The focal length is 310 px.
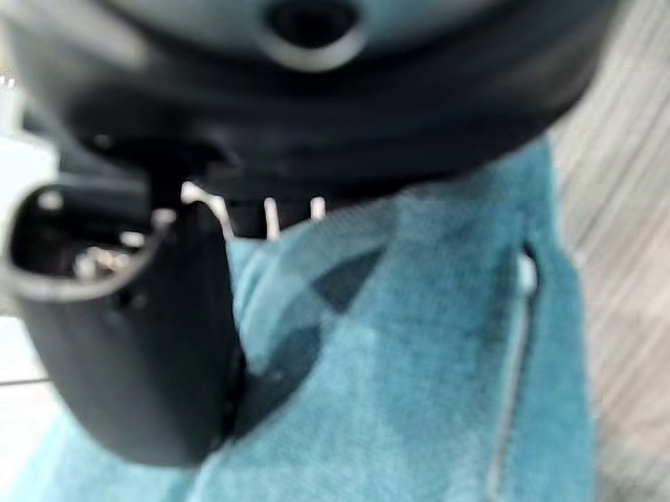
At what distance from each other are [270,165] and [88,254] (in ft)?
0.126

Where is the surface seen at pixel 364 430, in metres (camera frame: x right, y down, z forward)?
(0.007, 0.040, 0.074)

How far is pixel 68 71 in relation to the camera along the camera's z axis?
4.5 cm

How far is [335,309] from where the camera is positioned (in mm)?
85

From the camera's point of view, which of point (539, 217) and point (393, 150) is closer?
point (393, 150)

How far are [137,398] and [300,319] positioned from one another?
0.041 meters

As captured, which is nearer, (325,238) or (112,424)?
(112,424)

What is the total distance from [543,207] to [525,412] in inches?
2.06

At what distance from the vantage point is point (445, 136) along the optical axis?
0.060m

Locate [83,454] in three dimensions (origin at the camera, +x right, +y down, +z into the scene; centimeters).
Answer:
(-7.7, 5.9, 9.6)

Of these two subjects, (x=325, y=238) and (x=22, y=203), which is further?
(x=325, y=238)

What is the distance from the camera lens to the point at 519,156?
8.5 centimetres

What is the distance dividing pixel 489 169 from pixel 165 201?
0.077 meters

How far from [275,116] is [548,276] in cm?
7.6

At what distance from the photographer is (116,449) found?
7.2 cm

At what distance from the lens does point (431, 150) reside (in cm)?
6.3

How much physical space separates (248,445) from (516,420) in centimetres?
6.4

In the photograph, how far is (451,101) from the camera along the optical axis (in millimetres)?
53

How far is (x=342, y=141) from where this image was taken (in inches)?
2.31

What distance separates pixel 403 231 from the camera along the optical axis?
0.270 ft

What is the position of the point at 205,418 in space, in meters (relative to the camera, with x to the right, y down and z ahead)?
(-0.030, 0.036, 0.073)
